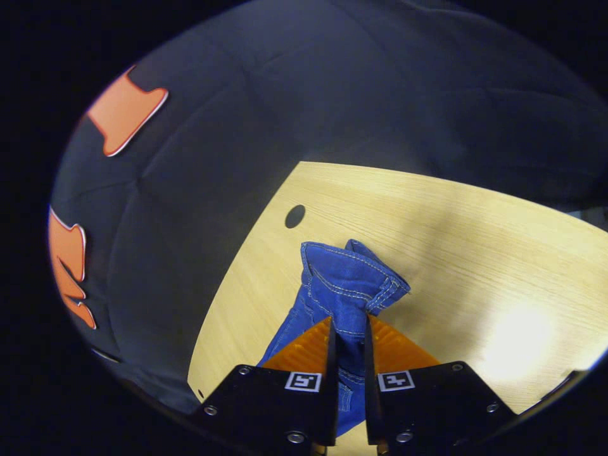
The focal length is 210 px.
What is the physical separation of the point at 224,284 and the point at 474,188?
483 mm

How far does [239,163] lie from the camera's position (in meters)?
0.429

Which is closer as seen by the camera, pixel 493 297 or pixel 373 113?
pixel 493 297

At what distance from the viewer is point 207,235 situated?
1.474 ft

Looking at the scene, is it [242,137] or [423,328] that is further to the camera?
[242,137]

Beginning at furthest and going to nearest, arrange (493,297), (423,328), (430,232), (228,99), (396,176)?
(228,99) → (396,176) → (430,232) → (423,328) → (493,297)

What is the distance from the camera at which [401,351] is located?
0.078 m

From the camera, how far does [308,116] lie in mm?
443

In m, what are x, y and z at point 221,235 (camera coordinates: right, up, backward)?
(-0.203, -0.020, -0.466)

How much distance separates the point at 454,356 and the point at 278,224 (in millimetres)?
341

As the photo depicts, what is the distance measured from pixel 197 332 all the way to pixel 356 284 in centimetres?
57.2

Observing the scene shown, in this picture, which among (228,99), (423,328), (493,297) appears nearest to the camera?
(493,297)

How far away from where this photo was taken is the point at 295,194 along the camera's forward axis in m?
0.390

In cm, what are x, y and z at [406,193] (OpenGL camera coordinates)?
(12.0, 4.8, -21.5)

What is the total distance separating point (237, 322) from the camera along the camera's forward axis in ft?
1.035

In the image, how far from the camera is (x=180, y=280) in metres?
0.438

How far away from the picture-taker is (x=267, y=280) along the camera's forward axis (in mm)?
309

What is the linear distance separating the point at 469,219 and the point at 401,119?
423mm

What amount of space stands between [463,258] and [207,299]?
56.9 cm

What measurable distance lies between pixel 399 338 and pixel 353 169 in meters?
0.286

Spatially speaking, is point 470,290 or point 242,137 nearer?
point 470,290

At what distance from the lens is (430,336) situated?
121mm

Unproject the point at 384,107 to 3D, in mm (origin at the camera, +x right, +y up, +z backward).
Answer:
(181, 349, -400)
